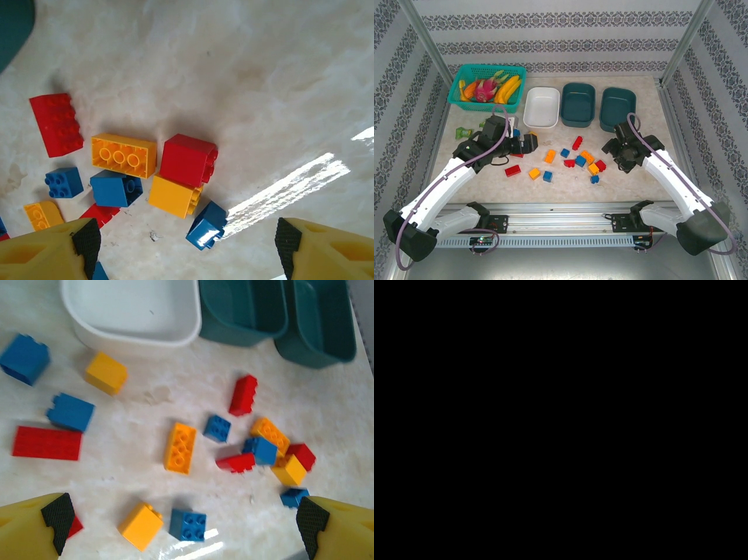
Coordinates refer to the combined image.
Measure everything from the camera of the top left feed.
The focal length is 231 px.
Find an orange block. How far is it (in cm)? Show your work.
Location: (174, 197)
Edge pixels: (149, 192), (196, 203)
Span in the image = sqrt((196 - 149)^2 + (203 - 192)^2) = 48 px
Physical span: about 4.5 cm
Distance = focal length * physical span / span in the image = 231 * 4.5 / 48 = 21.7 cm
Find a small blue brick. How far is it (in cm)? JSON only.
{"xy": [206, 225], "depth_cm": 20.2}
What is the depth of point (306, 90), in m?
0.178
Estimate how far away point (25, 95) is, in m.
0.271
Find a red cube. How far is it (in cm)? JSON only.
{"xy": [188, 160], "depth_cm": 19.1}
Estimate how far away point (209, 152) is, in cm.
19.0
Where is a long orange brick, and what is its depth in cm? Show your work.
Location: (123, 154)
Edge pixels: (92, 149), (156, 161)
Span in the image = sqrt((156 - 92)^2 + (161 - 149)^2) = 65 px
Physical span: about 6.6 cm
Distance = focal length * physical span / span in the image = 231 * 6.6 / 65 = 23.5 cm
